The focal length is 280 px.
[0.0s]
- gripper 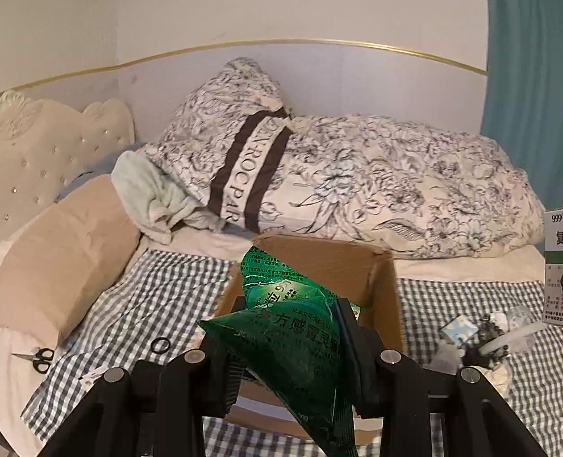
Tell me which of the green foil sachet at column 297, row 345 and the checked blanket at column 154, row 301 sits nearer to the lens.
The green foil sachet, by the look of it.
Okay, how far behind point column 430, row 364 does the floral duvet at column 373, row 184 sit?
Looks like 25.2 centimeters.
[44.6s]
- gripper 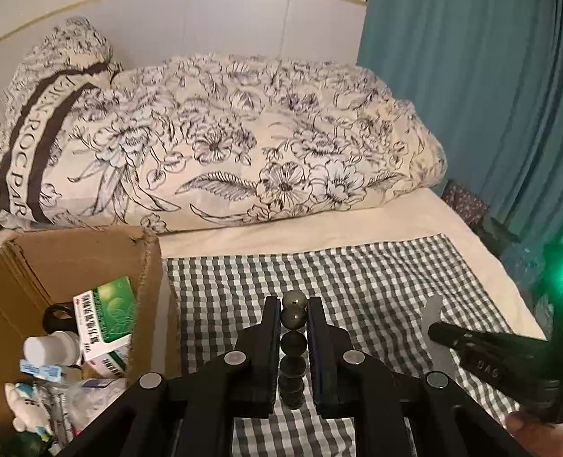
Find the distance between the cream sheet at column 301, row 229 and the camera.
About 51.5 centimeters.
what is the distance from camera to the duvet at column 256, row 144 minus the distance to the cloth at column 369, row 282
Something like 7.5 centimeters.
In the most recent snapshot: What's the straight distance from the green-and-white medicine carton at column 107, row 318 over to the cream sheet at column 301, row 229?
I'd say 36.7 centimeters.
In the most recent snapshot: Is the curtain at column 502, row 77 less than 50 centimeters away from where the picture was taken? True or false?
False.
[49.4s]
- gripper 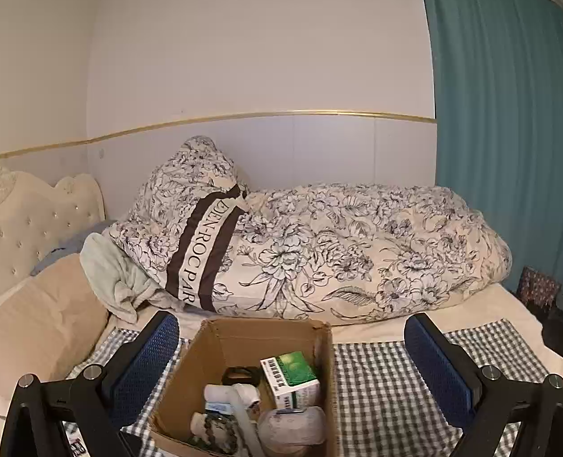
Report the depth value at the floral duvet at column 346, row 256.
It's roughly 68.7 centimeters from the lens.
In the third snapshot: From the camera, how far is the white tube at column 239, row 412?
The white tube at column 239, row 412 sits about 36.6 centimeters away.
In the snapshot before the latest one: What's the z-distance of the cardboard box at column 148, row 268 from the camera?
Somewhere near 21.7 centimeters.
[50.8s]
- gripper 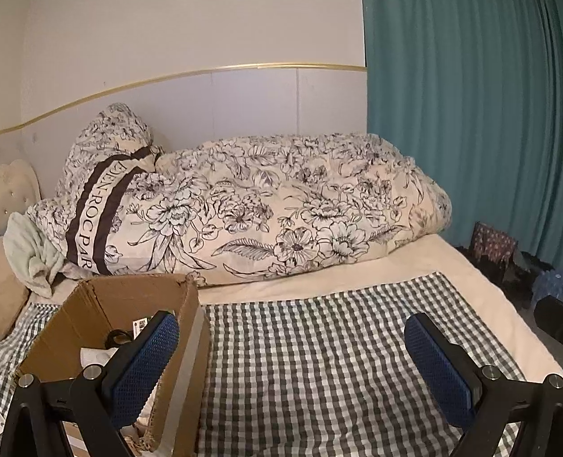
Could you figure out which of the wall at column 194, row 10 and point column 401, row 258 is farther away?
Looks like the wall at column 194, row 10.
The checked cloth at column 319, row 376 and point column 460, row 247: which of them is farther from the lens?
I'd go with point column 460, row 247.
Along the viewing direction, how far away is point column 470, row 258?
That's 154.6 centimeters.
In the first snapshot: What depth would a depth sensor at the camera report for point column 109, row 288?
Roughly 51.8 centimeters.
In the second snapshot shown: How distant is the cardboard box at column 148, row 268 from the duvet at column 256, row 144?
Roughly 33.4 centimeters.
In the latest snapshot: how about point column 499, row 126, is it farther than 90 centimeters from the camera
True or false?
True.
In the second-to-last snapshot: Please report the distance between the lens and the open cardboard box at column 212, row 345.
47.0 centimeters or so.
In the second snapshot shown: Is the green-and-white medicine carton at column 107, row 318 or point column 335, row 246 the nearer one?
The green-and-white medicine carton at column 107, row 318.
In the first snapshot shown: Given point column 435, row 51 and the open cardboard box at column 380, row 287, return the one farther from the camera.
point column 435, row 51
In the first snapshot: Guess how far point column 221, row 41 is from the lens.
Looks like 114.1 centimeters.
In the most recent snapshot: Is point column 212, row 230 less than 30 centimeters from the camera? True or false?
False.
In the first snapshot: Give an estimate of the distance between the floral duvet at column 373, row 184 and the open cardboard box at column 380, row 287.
Around 28.3 centimeters, point to point.
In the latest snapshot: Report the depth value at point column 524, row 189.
Its depth is about 139.2 centimeters.
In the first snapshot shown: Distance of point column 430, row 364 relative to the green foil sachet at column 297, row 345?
43.2 centimeters or so.
